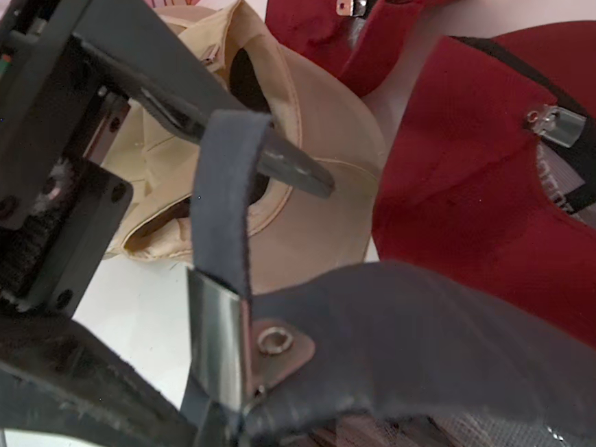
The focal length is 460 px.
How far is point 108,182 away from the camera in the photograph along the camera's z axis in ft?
0.557

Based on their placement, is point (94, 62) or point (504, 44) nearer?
point (94, 62)

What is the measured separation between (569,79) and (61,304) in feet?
1.056

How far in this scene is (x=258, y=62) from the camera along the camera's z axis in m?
0.373

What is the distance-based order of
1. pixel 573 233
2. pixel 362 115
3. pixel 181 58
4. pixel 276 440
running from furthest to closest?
1. pixel 362 115
2. pixel 573 233
3. pixel 181 58
4. pixel 276 440

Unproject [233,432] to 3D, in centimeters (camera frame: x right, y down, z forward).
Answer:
(-1.2, 3.3, 8.3)

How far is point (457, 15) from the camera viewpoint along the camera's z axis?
476 millimetres

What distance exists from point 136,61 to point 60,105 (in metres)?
0.028

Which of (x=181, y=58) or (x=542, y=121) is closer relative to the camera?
(x=181, y=58)

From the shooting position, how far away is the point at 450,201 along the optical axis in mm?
314

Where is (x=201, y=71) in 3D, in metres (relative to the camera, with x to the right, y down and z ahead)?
(-0.030, -0.043, 0.132)

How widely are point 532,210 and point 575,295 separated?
53 millimetres

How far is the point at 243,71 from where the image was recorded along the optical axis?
0.391 metres

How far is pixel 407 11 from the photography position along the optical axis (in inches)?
14.48

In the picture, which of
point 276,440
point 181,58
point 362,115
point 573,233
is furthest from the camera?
point 362,115

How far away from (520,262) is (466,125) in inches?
3.16

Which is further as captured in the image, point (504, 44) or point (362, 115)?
point (362, 115)

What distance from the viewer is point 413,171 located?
0.305m

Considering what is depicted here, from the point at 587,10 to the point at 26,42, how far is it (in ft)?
1.510

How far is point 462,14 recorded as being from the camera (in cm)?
47.4

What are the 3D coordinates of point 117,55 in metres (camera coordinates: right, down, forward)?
(-0.054, -0.047, 0.127)

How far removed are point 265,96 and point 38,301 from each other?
0.276m

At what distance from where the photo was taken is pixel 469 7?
47.5 centimetres
